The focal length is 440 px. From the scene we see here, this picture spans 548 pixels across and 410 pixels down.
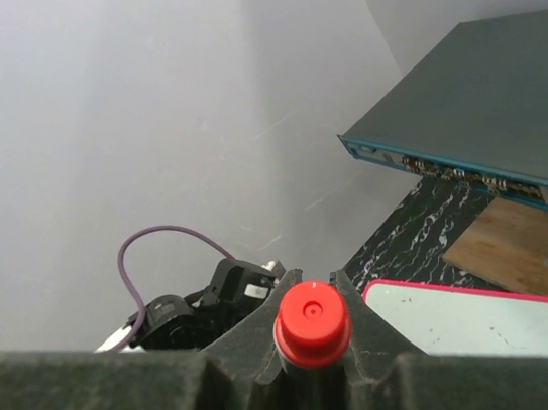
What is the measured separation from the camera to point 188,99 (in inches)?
31.14

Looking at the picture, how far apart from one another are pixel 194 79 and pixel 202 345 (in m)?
0.481

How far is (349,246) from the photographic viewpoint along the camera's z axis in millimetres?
998

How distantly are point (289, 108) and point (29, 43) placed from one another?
1.413ft

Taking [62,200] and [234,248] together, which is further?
[234,248]

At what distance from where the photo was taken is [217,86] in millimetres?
808

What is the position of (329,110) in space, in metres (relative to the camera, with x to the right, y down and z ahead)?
(0.118, -0.196, 0.910)

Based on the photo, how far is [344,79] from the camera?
0.911 m

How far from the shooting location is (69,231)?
29.59 inches

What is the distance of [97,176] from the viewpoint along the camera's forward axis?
29.68 inches

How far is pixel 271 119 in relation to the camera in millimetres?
862

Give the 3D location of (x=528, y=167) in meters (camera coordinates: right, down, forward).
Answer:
(0.235, -0.035, 0.382)

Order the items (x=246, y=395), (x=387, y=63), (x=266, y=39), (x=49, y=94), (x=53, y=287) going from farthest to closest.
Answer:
(x=387, y=63) → (x=266, y=39) → (x=53, y=287) → (x=49, y=94) → (x=246, y=395)

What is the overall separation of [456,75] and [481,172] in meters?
0.221

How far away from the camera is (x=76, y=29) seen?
70.5 centimetres

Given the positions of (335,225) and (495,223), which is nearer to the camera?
(495,223)

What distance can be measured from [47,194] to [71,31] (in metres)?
0.253

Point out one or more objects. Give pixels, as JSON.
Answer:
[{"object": "marker", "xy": [313, 325]}]
